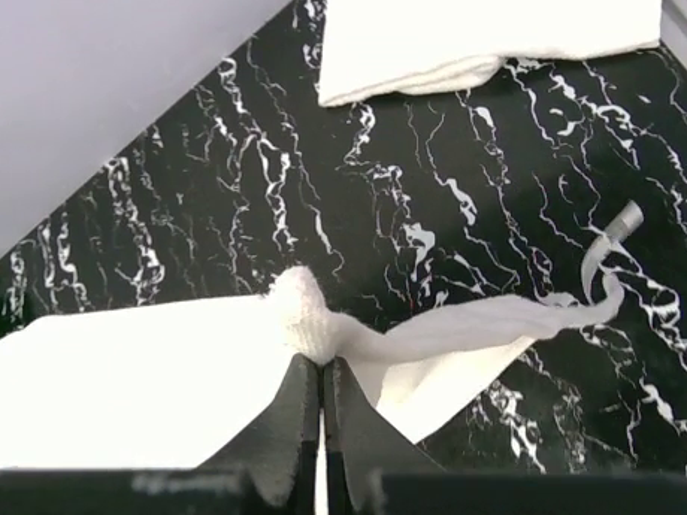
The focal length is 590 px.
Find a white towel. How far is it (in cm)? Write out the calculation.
Pixel: (430, 6)
Endpoints: (327, 15), (660, 15)
Size in the image = 660 - 327 = 333 px
True size ≈ 32.8 cm
Depth = focal length × true size / size in the image = 590 × 32.8 / 333 = 58.1 cm
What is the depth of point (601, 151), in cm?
49.1
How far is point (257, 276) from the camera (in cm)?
65.2
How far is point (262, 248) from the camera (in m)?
0.656
